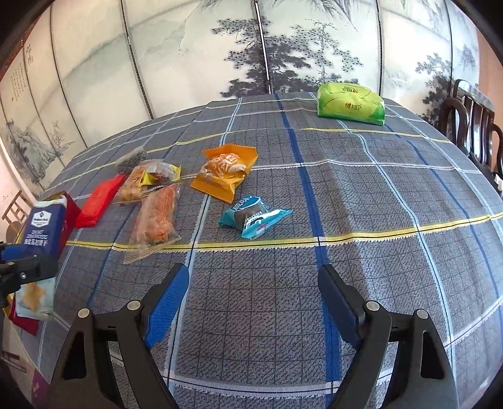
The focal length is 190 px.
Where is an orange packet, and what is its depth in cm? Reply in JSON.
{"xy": [229, 162], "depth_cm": 18.8}
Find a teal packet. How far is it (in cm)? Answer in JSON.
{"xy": [252, 216], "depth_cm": 14.1}
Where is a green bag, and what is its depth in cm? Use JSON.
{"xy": [339, 100], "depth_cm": 28.3}
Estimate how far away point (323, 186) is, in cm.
18.8
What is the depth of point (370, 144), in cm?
23.9
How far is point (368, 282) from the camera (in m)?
0.114
